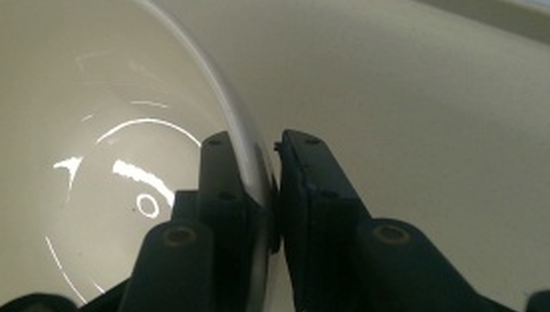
Is point [358, 233] more than 0.2 m from where the picture was taken? Reply YES or NO. NO
Range to point [306, 211] in m? Point [306, 211] lies at roughly 0.076 m from the camera.
quick q: point [106, 100] farther from cam than point [380, 203]? Reply YES or NO. NO
Tell me which of point [42, 173] and point [427, 30] is more distant from the lens. Out of point [42, 173] and point [427, 30], the one further from the camera is point [427, 30].
What is the distance between the camera and point [451, 102] in m? In camera coordinates, point [451, 102] has a depth of 0.168 m.
Any idea how far point [306, 211] is from point [42, 173] in m? Point [306, 211] and point [42, 173] sit about 0.104 m from each other.
